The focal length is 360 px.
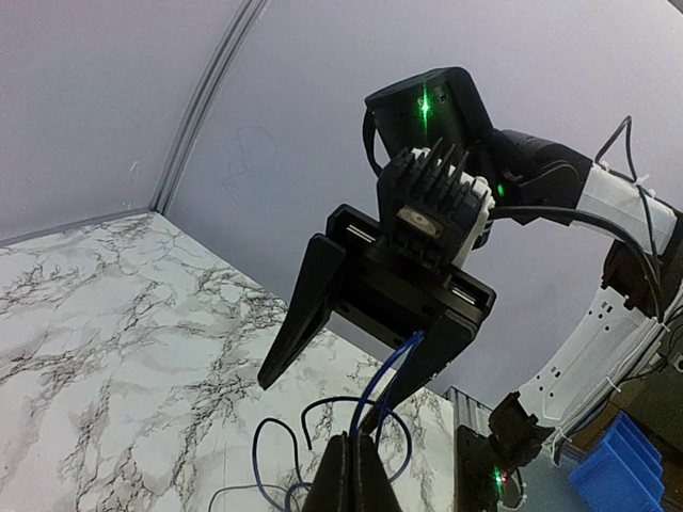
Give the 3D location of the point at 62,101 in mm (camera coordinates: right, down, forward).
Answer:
(-394, -222, 354)

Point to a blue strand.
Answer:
[365,396]

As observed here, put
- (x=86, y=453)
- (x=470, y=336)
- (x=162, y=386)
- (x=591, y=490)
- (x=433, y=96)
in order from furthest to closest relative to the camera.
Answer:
(x=591, y=490) > (x=162, y=386) > (x=86, y=453) > (x=433, y=96) > (x=470, y=336)

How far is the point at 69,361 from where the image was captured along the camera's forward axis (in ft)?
0.962

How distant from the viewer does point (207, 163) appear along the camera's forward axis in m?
0.677

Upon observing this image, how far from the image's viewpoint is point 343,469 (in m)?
0.073

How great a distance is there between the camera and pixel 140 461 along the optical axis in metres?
0.256

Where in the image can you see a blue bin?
[623, 481]

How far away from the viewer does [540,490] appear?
1.596 ft

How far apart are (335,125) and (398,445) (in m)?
0.529

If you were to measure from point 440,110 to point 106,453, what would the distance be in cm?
38.0

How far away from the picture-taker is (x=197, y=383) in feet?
1.245

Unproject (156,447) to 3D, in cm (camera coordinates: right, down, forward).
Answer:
(-18.3, 17.6, 27.9)

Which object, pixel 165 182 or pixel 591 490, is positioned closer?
pixel 591 490

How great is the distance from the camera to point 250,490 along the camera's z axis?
0.966 ft

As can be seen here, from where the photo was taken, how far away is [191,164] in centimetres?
68.5

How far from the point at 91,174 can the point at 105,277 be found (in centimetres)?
19.9

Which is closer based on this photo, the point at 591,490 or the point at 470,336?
the point at 470,336

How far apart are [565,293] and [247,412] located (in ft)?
1.886
